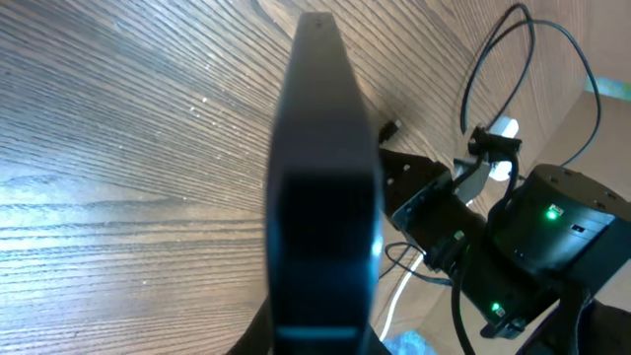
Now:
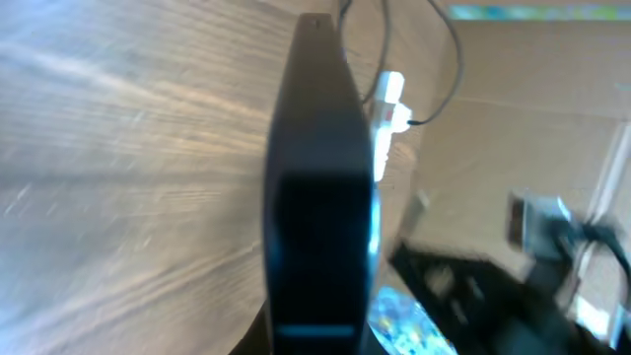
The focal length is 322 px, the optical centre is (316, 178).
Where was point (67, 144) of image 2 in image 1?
[248, 75]
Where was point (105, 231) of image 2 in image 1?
[238, 161]
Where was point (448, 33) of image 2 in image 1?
[579, 99]
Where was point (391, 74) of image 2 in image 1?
[509, 120]
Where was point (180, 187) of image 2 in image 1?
hidden
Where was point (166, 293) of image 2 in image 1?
[253, 239]
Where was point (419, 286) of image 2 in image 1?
moved
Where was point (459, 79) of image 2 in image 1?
[572, 151]
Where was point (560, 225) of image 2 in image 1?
moved
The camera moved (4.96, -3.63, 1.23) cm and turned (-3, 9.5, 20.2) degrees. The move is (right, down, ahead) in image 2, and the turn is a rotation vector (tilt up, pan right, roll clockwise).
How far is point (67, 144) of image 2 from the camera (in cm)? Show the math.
Same point in image 1: (248, 75)
Lens distortion: small
With the camera's turn undone = (248, 75) rotated by (3, -9.5, -20.2) degrees = (151, 92)
Disparity in x = 151 - 67 = 84 px
Pixels from centre = 151 - 316 = -165 px
Depth = (focal length × move right - pixels from centre × move ahead) / disparity = (322 × 4.96 - (-165) × 1.23) / 84 = (1597.12 - (-202.95)) / 84 = 1800.07 / 84 = 21.4 cm
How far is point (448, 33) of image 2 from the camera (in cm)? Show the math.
Same point in image 1: (579, 99)
Lens distortion: small
With the camera's turn undone = (579, 99) rotated by (3, -9.5, -20.2) degrees = (464, 20)
Disparity in x = 464 - 448 = 16 px
Pixels from centre = 464 - 316 = 148 px
Depth = (focal length × move right - pixels from centre × move ahead) / disparity = (322 × 4.96 - 148 × 1.23) / 16 = (1597.12 - 182.04) / 16 = 1415.08 / 16 = 88.4 cm
